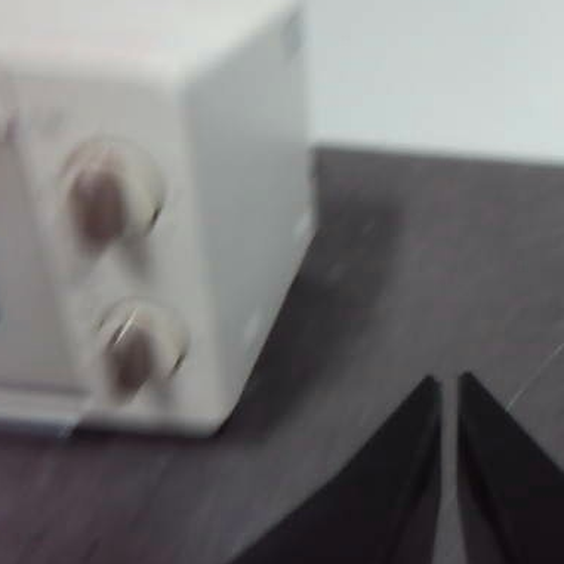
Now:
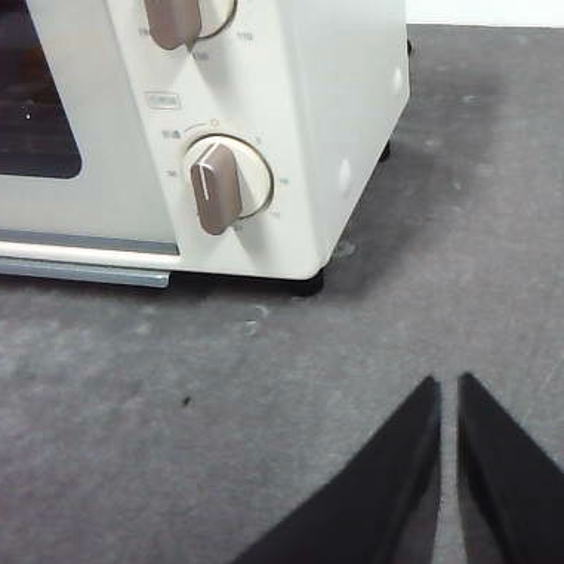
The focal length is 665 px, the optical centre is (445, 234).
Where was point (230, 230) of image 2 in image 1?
[140, 388]
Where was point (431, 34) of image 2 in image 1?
[334, 157]
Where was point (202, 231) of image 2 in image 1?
[111, 387]
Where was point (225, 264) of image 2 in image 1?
[133, 415]
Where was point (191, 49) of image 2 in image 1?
[118, 233]
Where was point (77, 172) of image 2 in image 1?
out of view
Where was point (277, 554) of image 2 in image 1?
on the gripper
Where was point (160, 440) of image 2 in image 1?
out of view
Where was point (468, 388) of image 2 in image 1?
on the gripper
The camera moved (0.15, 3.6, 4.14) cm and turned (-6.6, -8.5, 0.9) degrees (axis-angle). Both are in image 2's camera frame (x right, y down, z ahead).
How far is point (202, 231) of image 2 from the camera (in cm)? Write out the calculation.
In image 1: (111, 387)
Lens distortion: small
Without the rotation = (111, 387) rotated by (6.6, 8.5, -0.9) degrees = (233, 305)
Disparity in y = 305 - 231 = 74 px
Pixels from centre = 305 - 234 = 71 px
Depth = (focal length × move down - pixels from centre × move ahead) / disparity = (665 × 3.6 - 71 × 4.14) / 74 = (2394 - 293.94) / 74 = 2100.06 / 74 = 28.4 cm
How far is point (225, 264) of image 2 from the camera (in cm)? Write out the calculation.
In image 1: (133, 415)
Lens distortion: small
Without the rotation = (133, 415) rotated by (6.6, 8.5, -0.9) degrees = (254, 331)
Disparity in y = 331 - 264 = 67 px
Pixels from centre = 331 - 234 = 97 px
Depth = (focal length × move down - pixels from centre × move ahead) / disparity = (665 × 3.6 - 97 × 4.14) / 67 = (2394 - 401.58) / 67 = 1992.42 / 67 = 29.7 cm
